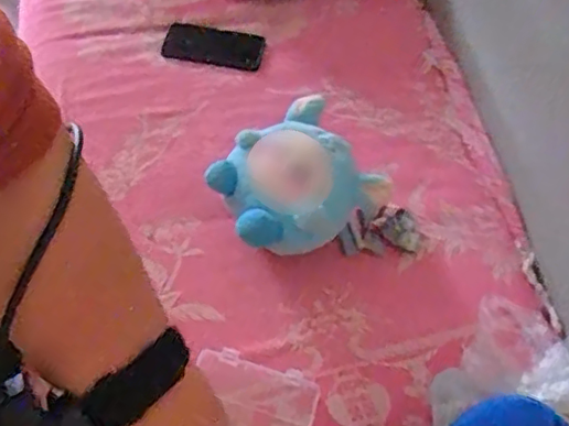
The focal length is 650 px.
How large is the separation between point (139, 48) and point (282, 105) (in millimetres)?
253

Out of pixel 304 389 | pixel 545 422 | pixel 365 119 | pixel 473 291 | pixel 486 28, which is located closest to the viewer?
pixel 545 422

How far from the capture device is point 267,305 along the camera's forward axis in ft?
2.708

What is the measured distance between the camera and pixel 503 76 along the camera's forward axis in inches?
40.94

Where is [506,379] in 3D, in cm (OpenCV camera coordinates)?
(25.8, 19.5, 79.1)

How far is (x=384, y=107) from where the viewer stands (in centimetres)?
100.1

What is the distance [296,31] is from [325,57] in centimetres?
6.9

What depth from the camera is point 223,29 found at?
105.4 cm

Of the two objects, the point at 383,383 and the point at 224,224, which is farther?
the point at 224,224

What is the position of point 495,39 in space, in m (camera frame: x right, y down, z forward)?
(0.330, -0.274, 1.066)

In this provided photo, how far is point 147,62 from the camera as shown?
1003mm

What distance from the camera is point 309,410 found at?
2.493 ft

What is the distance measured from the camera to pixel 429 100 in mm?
1042

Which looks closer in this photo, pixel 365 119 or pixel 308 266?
pixel 308 266

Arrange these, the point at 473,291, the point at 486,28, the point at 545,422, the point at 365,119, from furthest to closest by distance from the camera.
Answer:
the point at 486,28 > the point at 365,119 > the point at 473,291 > the point at 545,422

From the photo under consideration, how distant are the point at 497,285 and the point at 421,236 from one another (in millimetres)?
112

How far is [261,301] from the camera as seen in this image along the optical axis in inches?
32.61

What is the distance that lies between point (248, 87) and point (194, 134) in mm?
113

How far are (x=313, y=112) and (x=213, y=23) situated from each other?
31.0 cm

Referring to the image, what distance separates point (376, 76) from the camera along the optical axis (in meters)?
1.046

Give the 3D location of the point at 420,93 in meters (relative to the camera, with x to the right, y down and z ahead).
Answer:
(0.210, -0.187, 1.045)

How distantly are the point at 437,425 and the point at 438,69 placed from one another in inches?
22.02
